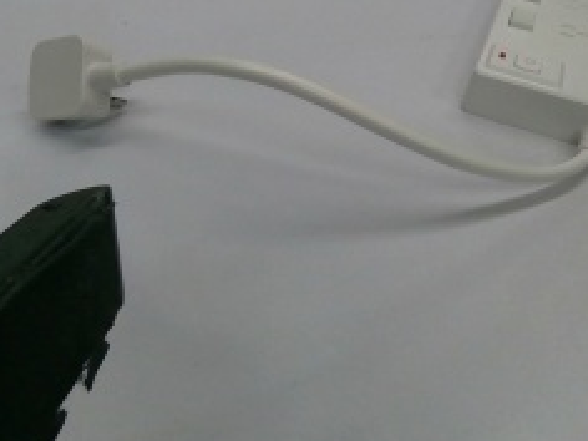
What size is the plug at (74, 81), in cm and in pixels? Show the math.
Actual size ~ 3.7 cm
Edge pixels: (74, 36), (74, 118)
Size in the image = 118 - 36 = 82 px
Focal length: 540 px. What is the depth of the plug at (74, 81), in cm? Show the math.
Distance from the camera = focal length * actual size / size in the image = 540 * 3.7 / 82 = 24.4 cm
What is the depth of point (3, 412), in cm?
6.1
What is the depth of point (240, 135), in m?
0.259
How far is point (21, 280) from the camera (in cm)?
6.5
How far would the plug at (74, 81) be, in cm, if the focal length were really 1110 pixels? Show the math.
Distance from the camera = focal length * actual size / size in the image = 1110 * 3.7 / 82 = 50.1 cm
